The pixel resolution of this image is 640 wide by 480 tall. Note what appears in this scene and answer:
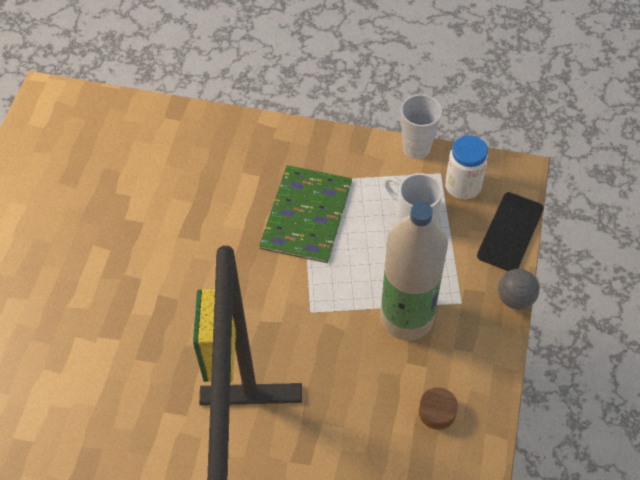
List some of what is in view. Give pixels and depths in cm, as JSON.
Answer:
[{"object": "jar", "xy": [466, 167], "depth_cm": 163.2}, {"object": "cup", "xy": [416, 134], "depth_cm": 168.7}]

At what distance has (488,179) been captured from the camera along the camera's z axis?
1.734 m

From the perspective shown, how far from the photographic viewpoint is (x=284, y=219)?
168.1 centimetres

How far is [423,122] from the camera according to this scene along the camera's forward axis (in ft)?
5.734

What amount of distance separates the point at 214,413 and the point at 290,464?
17.91 inches

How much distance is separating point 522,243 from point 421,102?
0.306 m

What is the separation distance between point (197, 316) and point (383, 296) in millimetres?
459

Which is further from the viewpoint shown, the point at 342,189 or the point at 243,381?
the point at 342,189

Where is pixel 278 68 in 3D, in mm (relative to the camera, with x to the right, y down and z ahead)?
(-133, -549, 3090)

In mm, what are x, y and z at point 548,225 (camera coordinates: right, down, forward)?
(653, -41, 2760)

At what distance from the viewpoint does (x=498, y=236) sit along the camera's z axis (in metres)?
1.659

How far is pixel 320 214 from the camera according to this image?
1686mm

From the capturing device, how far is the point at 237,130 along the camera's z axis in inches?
70.86

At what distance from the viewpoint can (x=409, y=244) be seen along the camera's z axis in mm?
1353

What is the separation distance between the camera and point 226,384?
3.457 feet

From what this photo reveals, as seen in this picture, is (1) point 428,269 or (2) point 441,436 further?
(2) point 441,436

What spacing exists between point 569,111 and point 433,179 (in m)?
1.491

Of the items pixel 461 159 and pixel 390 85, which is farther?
pixel 390 85
